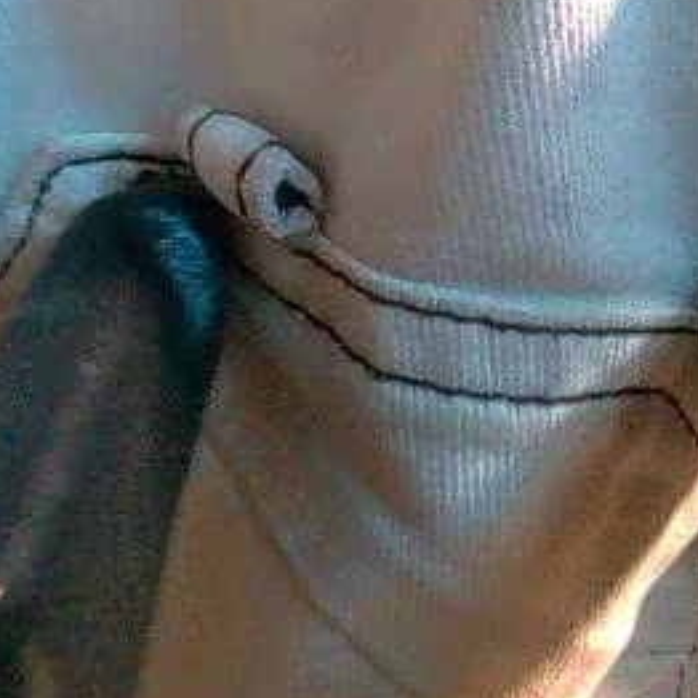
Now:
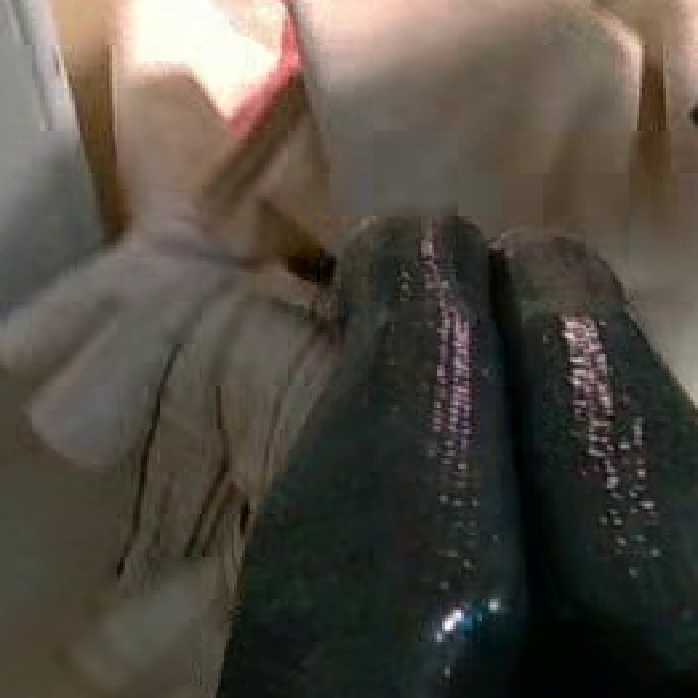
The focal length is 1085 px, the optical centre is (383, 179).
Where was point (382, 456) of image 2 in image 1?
on the gripper
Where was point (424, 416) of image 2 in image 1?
on the gripper
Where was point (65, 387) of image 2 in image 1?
out of view
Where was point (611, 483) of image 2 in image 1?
on the gripper
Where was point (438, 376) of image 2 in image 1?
on the gripper
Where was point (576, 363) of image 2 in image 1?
on the gripper
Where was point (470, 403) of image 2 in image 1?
on the gripper
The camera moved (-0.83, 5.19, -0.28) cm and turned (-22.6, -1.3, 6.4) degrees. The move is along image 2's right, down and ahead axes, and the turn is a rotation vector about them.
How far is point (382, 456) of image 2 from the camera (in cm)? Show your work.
Same point in image 1: it moves with the camera, so can't triangulate
Depth: about 6.3 cm
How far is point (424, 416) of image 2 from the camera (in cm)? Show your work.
Same point in image 1: it moves with the camera, so can't triangulate
Depth: about 6.6 cm
